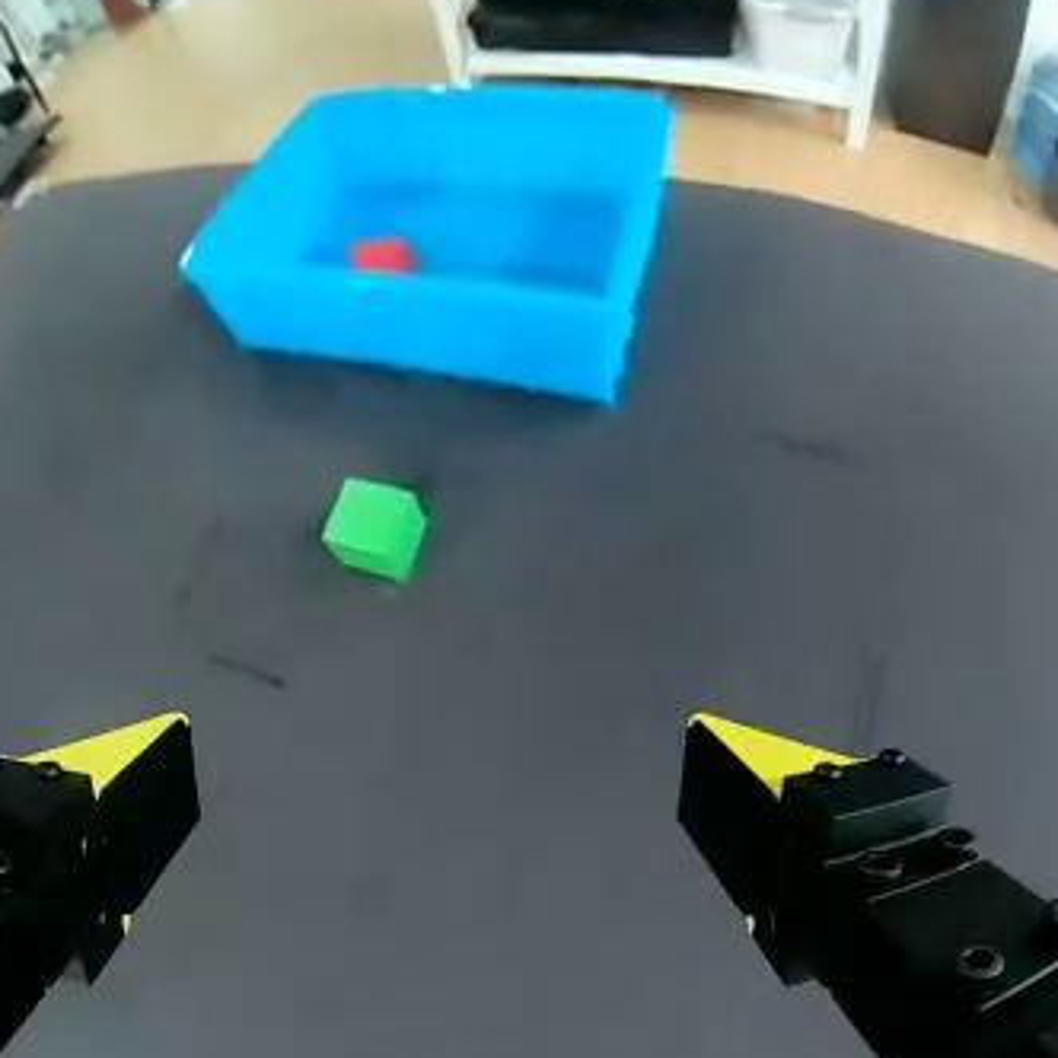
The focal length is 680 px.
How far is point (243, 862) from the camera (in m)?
0.243
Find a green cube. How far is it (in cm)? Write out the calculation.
Position in the image: (374, 533)
Edge pixels: (363, 568), (387, 486)
Apparent size = √((387 - 363)² + (568 - 486)²) = 85 px
Actual size ≈ 3.5 cm
Distance from the camera = focal length · actual size / apparent size = 680 · 3.5 / 85 = 28.0 cm
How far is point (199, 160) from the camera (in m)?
1.790
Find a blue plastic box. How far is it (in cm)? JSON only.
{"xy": [521, 195], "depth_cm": 38.8}
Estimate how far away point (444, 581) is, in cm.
28.5
